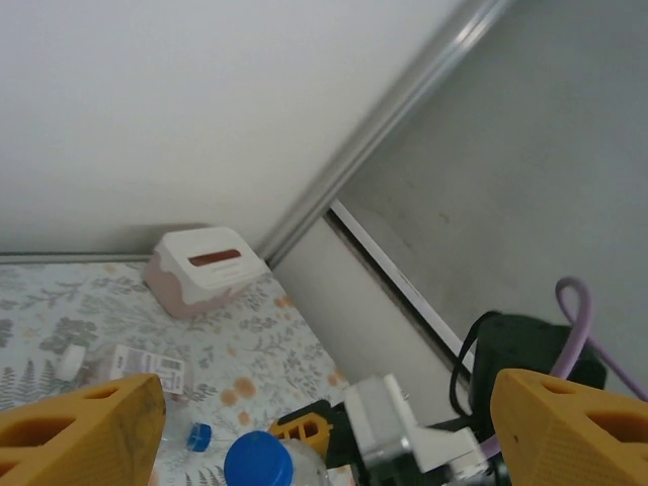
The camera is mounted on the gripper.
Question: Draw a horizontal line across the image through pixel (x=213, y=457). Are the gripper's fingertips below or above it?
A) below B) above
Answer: B) above

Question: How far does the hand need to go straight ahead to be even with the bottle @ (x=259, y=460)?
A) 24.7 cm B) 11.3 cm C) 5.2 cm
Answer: C) 5.2 cm

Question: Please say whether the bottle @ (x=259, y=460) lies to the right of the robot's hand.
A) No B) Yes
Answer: A) No

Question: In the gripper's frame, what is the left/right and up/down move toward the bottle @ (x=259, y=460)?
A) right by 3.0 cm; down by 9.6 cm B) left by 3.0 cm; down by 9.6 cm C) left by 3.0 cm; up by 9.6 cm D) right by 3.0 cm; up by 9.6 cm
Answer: B) left by 3.0 cm; down by 9.6 cm

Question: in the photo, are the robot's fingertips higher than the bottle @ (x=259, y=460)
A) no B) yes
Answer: B) yes

